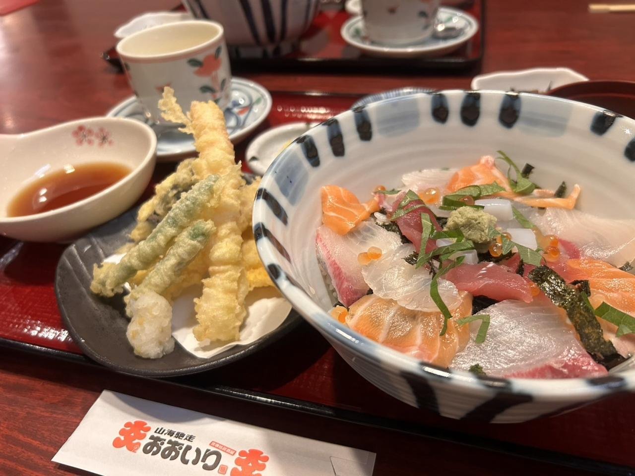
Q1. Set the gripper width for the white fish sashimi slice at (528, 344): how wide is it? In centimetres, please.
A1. Roughly 3.2 centimetres.

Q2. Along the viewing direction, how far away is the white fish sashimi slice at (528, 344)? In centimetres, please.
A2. 24.5 centimetres from the camera.

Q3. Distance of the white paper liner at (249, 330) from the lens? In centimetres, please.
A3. Depth: 32.8 centimetres.

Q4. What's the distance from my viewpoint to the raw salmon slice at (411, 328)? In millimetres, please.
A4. 256 millimetres or so.

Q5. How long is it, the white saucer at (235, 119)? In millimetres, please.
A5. Best guess, 141 millimetres.

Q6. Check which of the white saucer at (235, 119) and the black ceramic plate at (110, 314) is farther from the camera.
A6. The more distant is the white saucer.

